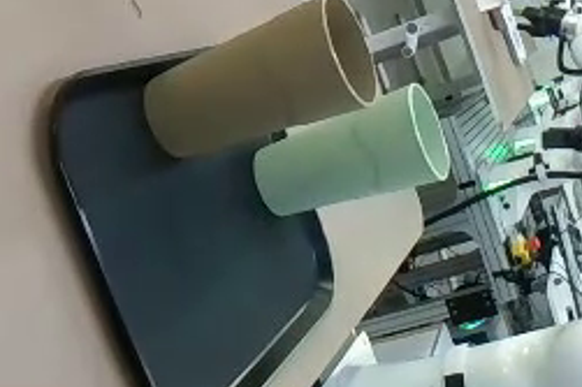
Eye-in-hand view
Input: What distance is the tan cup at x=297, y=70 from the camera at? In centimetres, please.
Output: 55.2 cm
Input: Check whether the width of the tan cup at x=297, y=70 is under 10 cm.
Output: Yes
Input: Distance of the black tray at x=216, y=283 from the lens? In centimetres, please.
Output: 64.0 cm
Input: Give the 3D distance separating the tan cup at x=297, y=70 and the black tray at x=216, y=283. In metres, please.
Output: 0.188 m
